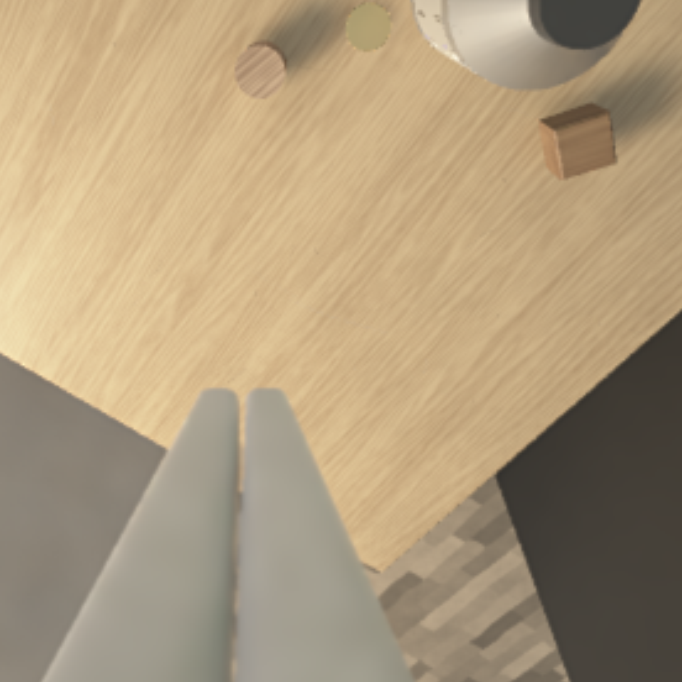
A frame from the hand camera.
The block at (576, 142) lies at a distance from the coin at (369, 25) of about 122mm.
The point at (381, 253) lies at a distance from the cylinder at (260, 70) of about 131mm.
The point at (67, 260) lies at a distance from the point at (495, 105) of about 268mm.
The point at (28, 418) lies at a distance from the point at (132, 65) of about 532mm.
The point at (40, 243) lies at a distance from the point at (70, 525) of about 398mm.
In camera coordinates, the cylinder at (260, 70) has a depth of 334mm.
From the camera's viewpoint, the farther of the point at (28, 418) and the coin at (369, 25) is the point at (28, 418).
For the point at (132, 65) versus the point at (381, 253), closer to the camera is the point at (132, 65).
